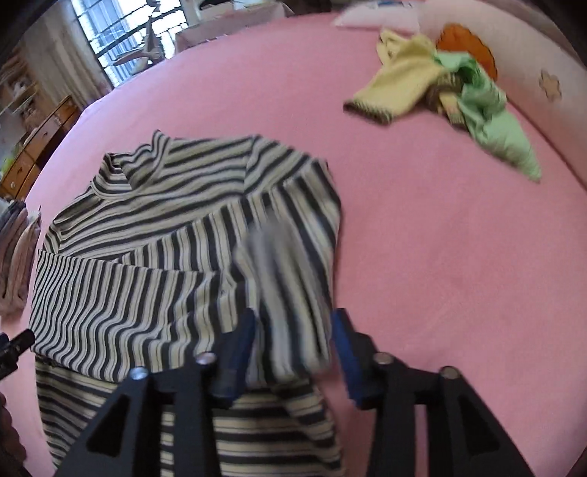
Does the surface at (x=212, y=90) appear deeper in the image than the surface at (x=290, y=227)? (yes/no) Yes
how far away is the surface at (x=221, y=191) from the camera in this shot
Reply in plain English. The camera is 20.0 centimeters from the surface at (x=221, y=191).
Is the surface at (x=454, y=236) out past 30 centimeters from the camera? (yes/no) No
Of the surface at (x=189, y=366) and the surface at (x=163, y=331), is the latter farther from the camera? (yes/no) Yes
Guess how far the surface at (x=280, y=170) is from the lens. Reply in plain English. 19.4 centimeters or so.
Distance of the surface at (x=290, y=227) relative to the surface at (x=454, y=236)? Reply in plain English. It's about 14.0 centimeters.
